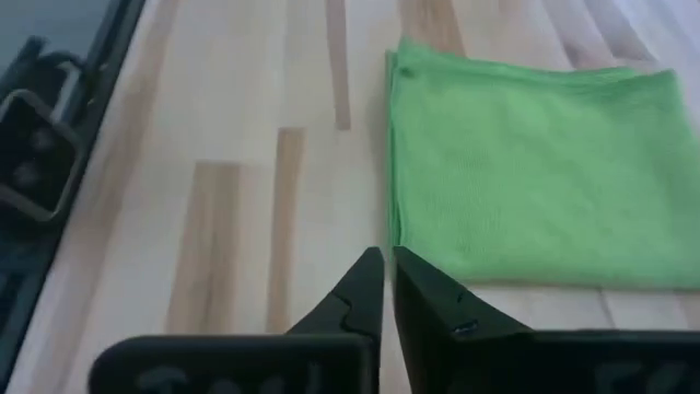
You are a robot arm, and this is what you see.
How far must the jaws travel forward to reach the level of the green cloth seen at (545, 158) (mm)? No need to be exact.
Answer: about 128 mm
What's the left-right separation from the fingertips to the green cloth seen at (545, 158) (mm)? No need to be exact.
Answer: 114 mm to the right
